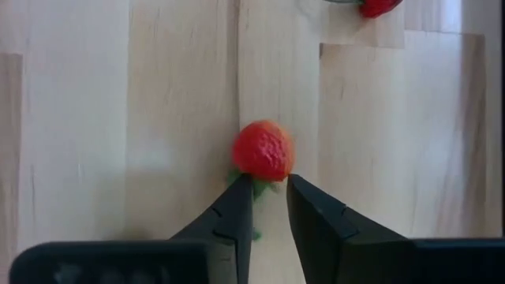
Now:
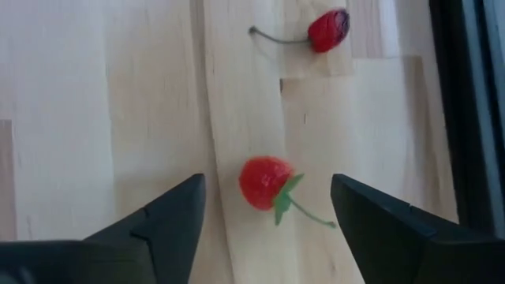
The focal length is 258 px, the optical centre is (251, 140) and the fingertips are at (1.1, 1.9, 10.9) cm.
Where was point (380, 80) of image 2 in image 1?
[433, 58]
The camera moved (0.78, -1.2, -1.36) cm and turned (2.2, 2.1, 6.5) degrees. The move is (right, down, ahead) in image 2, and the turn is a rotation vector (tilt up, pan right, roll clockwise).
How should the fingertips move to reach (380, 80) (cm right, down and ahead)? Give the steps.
In image 1: (433, 58)
Lens distortion: small
With the camera's turn undone = (433, 58) rotated by (-2.2, -2.1, -6.5) degrees = (408, 52)
Disparity in x = 408 − 380 = 28 px
Pixels from centre = 408 − 251 = 157 px
Depth = (focal length × move right − pixels from centre × move ahead) / disparity = (258 × 0.78 − 157 × (-1.36)) / 28 = (201.24 − (-213.52)) / 28 = 414.76 / 28 = 14.8 cm
Right of the camera = (x − centre x) × depth / focal length = (380 − 251) × 14.8 / 258 = 7.4 cm
Down from the camera = (y − centre y) × depth / focal length = (80 − 140) × 14.8 / 258 = -3.4 cm
Offset = (right, down, depth) − fingertips = (7.4, -3.4, 14.8) − (1.1, 1.9, 10.9) = (6.3, -5.3, 3.9) cm
Is that point where the fingertips would close? no
